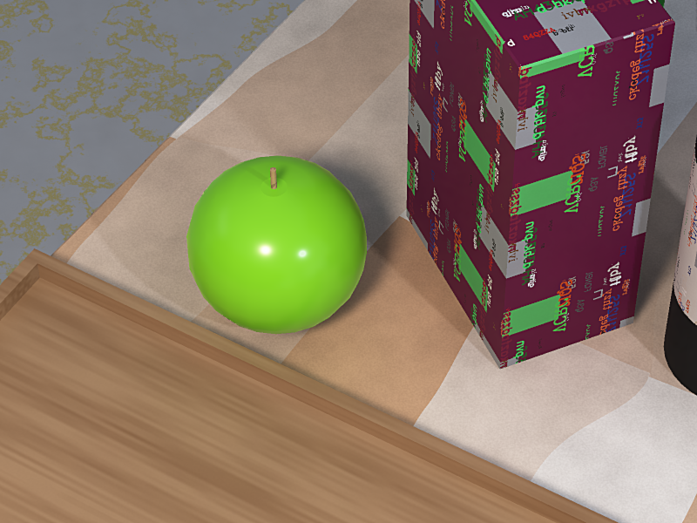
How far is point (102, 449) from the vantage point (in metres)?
0.846

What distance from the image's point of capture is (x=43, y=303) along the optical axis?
89.7cm

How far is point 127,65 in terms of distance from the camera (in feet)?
7.164

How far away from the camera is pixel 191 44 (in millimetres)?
2205

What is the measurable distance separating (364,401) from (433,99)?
0.126 meters

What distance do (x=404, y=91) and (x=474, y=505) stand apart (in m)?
0.236

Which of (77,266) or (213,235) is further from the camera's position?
(77,266)

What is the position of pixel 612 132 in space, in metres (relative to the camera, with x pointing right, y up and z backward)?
(0.099, 0.048, -0.794)

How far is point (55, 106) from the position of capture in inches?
84.43

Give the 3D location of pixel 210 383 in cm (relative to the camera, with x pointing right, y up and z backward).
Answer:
(-5.6, -5.0, -86.8)

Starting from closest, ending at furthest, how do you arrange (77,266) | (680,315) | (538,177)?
(538,177) → (680,315) → (77,266)

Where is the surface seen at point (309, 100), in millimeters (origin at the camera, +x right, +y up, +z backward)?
(-18, 74, -981)

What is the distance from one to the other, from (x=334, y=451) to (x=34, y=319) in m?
0.144

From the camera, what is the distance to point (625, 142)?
0.801m

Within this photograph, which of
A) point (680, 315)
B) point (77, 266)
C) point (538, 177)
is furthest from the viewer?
point (77, 266)

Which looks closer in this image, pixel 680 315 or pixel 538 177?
pixel 538 177

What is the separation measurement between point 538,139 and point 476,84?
3.5cm

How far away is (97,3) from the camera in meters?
2.248

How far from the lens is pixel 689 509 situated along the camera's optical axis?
82.7 centimetres

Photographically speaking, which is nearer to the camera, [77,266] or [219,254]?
[219,254]

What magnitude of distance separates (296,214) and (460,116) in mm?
77

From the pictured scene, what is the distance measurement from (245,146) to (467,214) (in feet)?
0.488

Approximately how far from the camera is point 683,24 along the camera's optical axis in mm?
1013
